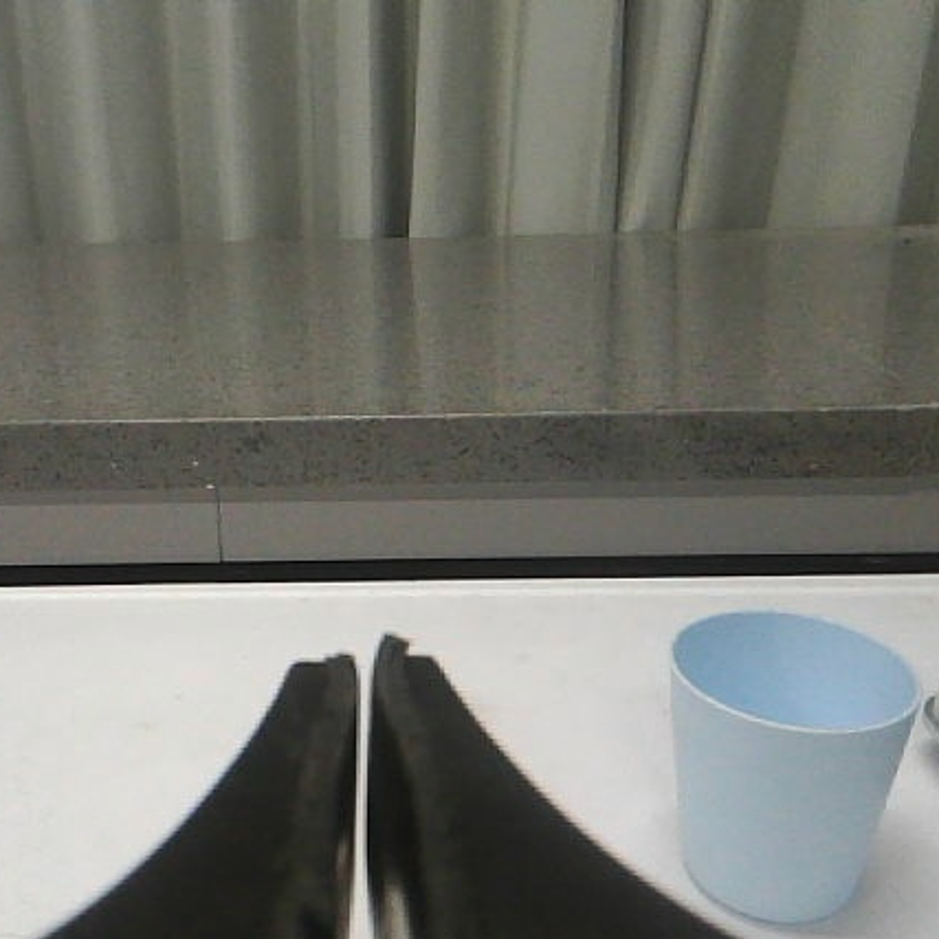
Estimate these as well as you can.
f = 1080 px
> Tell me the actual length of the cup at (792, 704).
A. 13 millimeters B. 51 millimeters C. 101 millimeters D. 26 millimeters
C
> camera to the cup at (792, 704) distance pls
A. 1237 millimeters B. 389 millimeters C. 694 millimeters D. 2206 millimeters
B
